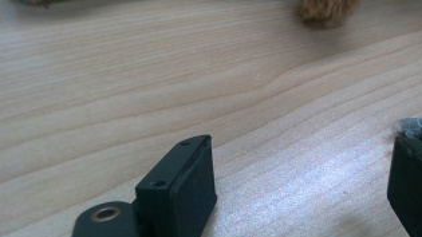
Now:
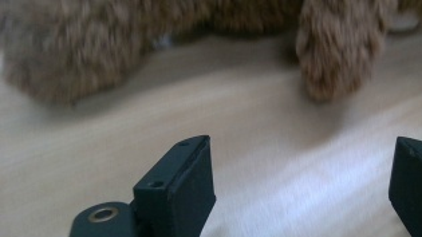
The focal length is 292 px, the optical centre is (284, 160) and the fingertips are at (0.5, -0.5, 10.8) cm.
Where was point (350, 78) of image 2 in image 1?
[342, 2]
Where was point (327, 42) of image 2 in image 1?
out of view
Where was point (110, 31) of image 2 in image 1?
out of view
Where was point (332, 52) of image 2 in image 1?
out of view
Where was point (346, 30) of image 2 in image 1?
out of view
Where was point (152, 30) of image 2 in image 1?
out of view
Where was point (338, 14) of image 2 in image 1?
out of view
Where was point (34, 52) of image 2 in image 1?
out of view
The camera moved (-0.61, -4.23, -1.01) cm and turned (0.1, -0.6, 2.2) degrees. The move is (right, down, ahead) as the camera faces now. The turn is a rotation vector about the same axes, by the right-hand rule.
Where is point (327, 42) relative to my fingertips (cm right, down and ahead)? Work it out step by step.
In image 1: out of view, so can't triangulate
Depth by eye ≈ 15.3 cm
Right of the camera = (x - centre x) × depth / focal length = (327 - 284) × 15.3 / 292 = 2.3 cm
Down from the camera = (y - centre y) × depth / focal length = (42 - 160) × 15.3 / 292 = -6.2 cm
Offset = (right, down, depth) - fingertips = (2.3, -6.2, 15.3) - (0.5, -0.5, 10.8) = (1.8, -5.7, 4.5) cm
Between the fingers? no
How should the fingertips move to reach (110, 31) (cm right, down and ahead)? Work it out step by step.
In image 1: out of view, so can't triangulate
Depth by eye ≈ 14.4 cm
Right of the camera ≈ -8.7 cm
Down from the camera ≈ -6.5 cm
Offset = (right, down, depth) - fingertips = (-8.7, -6.5, 14.4) - (0.5, -0.5, 10.8) = (-9.2, -6.0, 3.6) cm
Between the fingers? no
